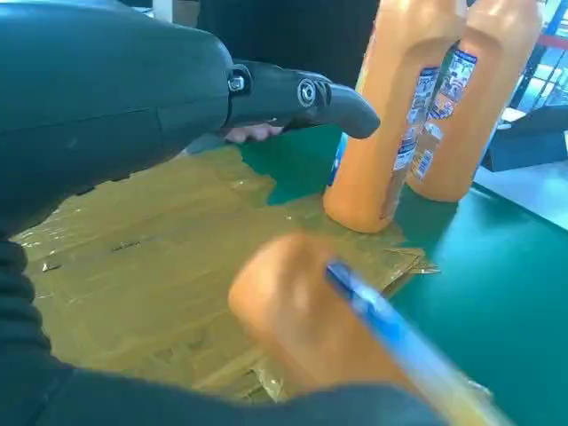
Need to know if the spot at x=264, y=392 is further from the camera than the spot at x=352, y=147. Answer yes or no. No
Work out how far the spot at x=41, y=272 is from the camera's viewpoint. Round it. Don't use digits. Eleven inches
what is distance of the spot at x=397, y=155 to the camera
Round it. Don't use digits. Fifteen inches
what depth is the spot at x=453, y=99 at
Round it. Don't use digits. Eighteen inches
